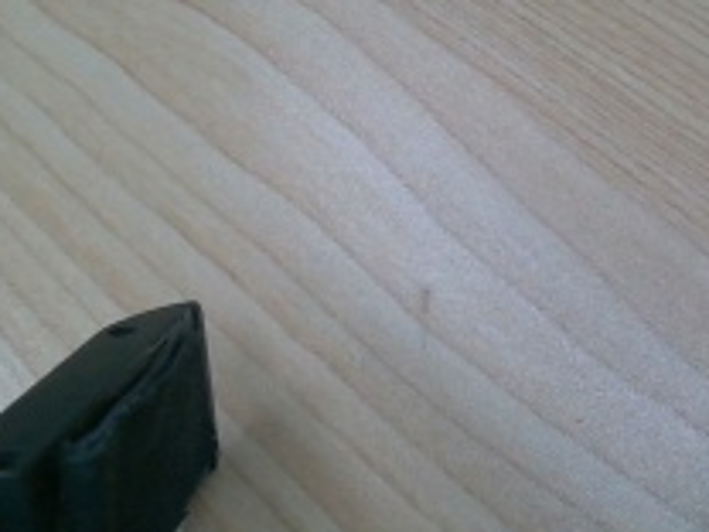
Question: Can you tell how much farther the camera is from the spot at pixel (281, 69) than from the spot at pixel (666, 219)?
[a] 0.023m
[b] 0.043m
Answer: a

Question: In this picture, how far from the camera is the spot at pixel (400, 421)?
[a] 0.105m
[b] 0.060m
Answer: a

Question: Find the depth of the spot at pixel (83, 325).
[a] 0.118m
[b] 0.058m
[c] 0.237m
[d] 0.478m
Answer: a

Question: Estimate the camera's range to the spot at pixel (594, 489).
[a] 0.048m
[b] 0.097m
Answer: b

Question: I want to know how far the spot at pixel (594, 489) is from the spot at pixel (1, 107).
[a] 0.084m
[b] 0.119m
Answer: b

